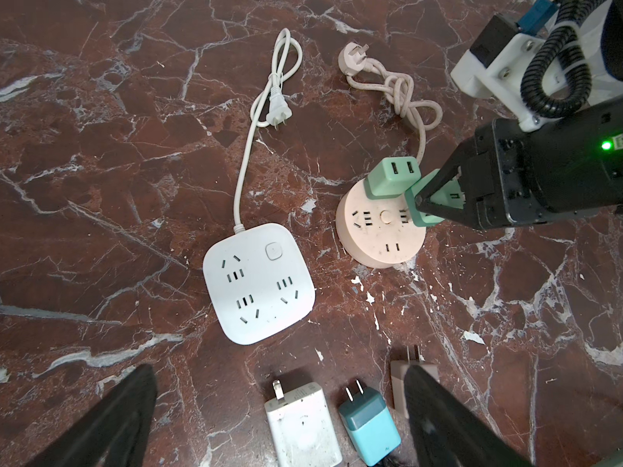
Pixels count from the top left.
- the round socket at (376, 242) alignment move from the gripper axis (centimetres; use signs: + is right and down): +10.6, +5.1
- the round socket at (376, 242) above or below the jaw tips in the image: above
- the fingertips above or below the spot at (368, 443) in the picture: above
